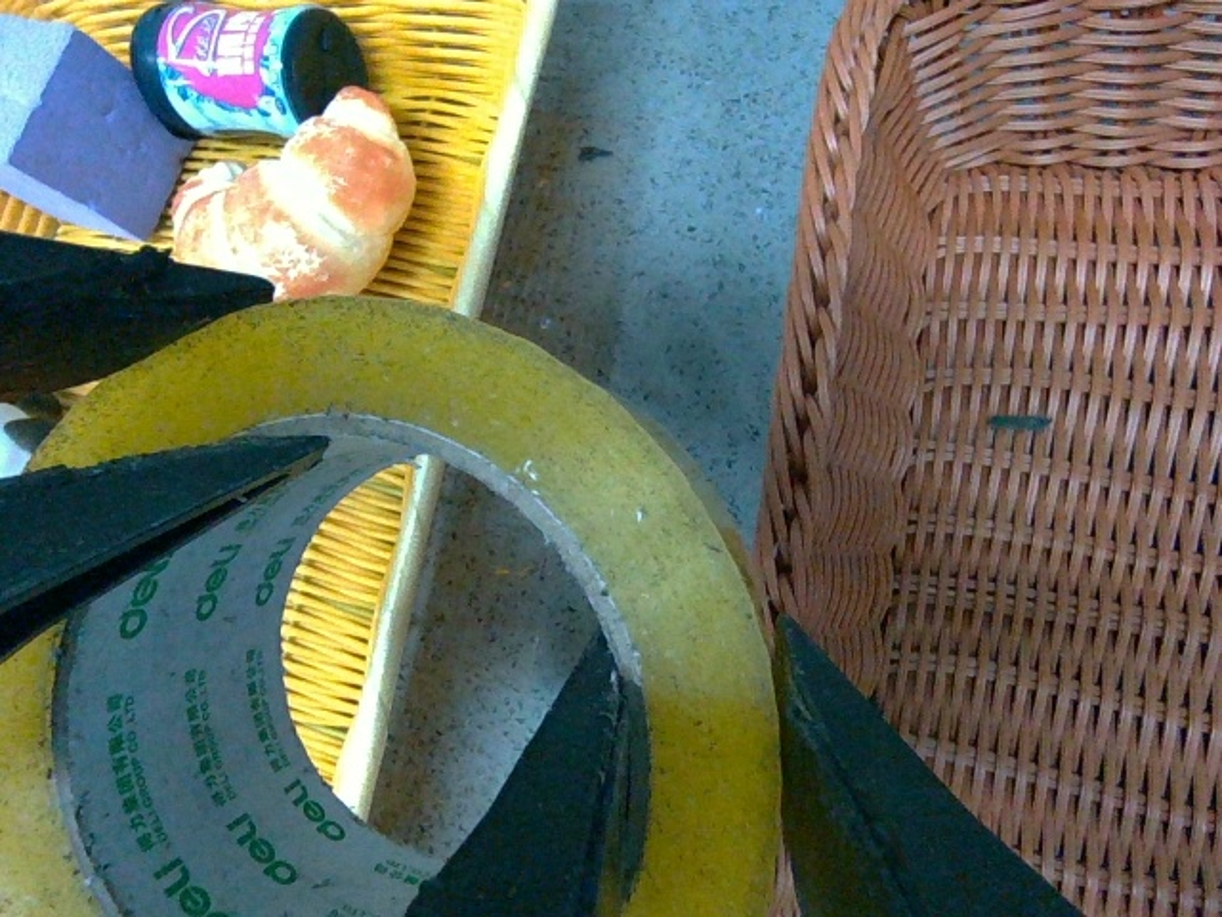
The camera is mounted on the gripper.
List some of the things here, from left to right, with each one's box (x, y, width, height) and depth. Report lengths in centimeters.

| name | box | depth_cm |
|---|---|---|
| purple block | [0, 15, 193, 224] | 29.7 |
| yellow woven basket | [0, 0, 556, 814] | 29.6 |
| dark bottle | [130, 2, 239, 137] | 28.6 |
| brown wicker basket | [758, 0, 464, 915] | 22.0 |

